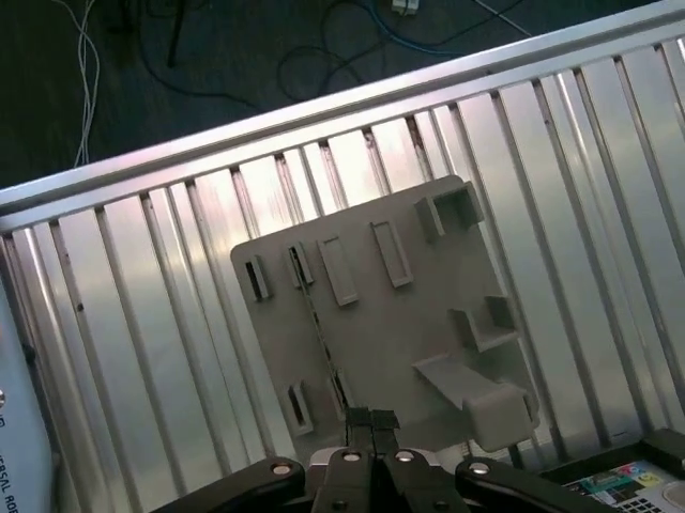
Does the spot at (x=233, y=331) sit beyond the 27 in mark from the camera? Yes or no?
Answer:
No.
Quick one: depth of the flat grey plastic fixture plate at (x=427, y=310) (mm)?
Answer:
356 mm.
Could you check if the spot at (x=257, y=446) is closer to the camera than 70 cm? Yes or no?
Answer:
Yes.
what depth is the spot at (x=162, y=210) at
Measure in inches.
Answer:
14.2 in.
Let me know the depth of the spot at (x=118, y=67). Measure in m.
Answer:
1.184 m.
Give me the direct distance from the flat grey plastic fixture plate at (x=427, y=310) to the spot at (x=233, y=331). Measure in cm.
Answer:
16.4 cm.
